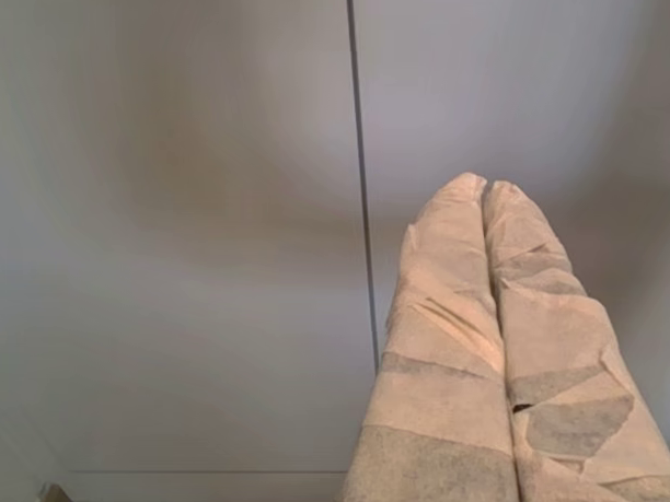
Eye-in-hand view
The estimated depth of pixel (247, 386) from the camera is 84.6 cm.
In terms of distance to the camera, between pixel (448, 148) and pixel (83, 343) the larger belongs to pixel (83, 343).
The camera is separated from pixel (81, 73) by 55.1 cm.
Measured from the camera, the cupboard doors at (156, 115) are 57.6 cm away.
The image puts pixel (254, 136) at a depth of 58.7 cm.
